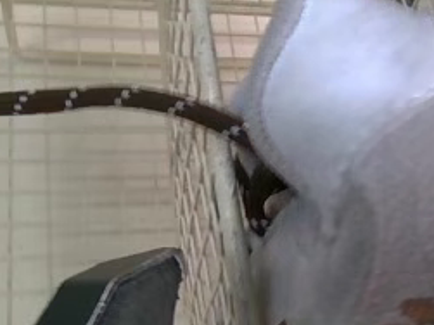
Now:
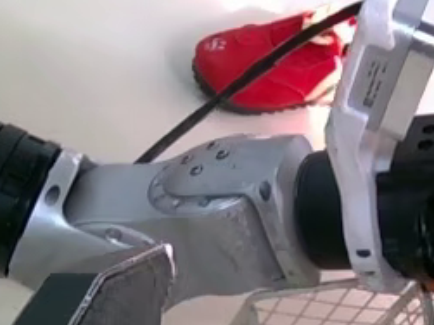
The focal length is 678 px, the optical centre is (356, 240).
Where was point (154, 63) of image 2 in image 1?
out of view
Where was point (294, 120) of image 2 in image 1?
out of view
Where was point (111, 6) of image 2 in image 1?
out of view
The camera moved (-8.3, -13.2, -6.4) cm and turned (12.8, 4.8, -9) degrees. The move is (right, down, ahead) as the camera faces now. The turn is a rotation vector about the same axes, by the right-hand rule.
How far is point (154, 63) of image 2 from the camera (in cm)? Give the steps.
In image 1: out of view, so can't triangulate
Estimated depth ~ 48.2 cm
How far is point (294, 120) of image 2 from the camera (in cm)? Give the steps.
In image 1: out of view, so can't triangulate
Estimated depth ~ 51.2 cm
